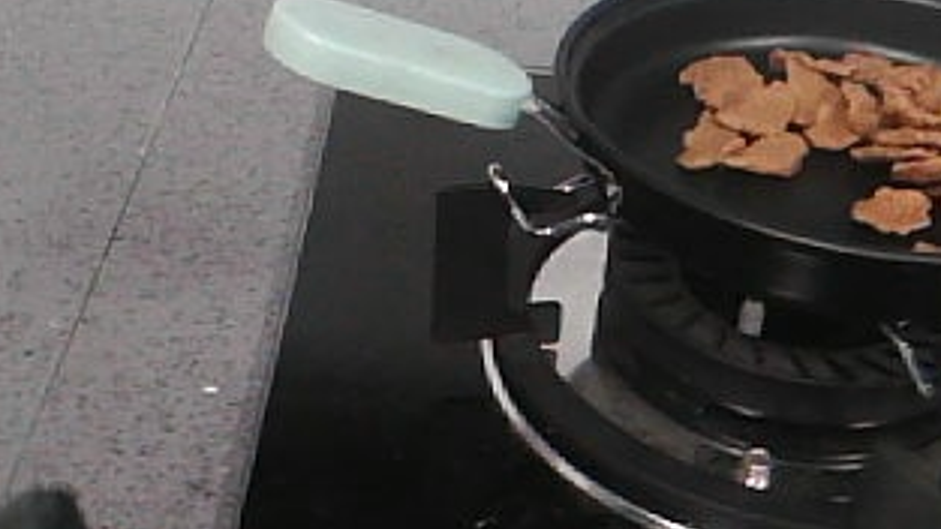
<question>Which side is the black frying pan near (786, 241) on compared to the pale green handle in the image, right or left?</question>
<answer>right</answer>
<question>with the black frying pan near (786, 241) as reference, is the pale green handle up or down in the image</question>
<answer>up</answer>
